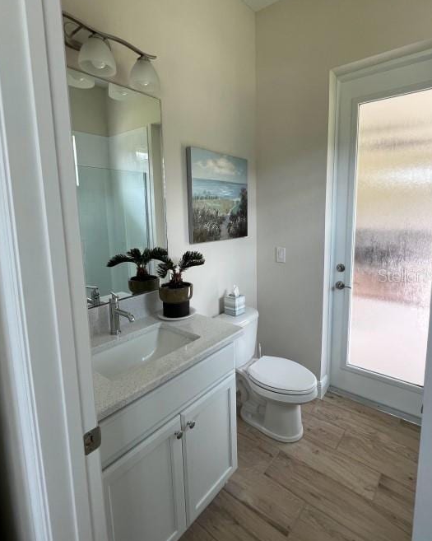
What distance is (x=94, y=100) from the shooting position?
1462 mm

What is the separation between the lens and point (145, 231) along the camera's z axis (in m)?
1.73

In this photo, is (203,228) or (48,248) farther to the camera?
(203,228)

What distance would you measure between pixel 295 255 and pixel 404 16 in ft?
4.91

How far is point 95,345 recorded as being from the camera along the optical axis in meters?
1.38

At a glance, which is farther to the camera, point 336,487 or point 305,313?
point 305,313

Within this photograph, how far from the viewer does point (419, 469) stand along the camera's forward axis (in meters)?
0.72

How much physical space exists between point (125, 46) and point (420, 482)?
191cm

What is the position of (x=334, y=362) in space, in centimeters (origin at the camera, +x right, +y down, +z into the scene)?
(93, 72, 250)

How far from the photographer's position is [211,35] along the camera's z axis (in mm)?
2003

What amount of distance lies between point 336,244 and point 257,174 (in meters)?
0.80

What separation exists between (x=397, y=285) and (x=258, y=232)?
1062mm

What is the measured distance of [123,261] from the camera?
165 centimetres

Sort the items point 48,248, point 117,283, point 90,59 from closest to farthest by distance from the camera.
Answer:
point 48,248 → point 90,59 → point 117,283

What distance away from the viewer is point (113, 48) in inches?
59.1

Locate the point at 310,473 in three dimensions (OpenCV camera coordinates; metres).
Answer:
(0.53, 1.14, 1.78)

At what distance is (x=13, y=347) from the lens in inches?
24.3

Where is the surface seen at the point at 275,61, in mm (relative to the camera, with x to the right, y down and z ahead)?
(421, -1481, 2292)

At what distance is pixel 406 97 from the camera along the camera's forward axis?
6.43ft

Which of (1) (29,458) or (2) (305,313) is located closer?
(1) (29,458)

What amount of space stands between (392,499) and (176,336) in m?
1.38

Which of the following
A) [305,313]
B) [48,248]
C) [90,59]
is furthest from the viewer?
[305,313]

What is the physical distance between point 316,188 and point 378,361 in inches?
51.5
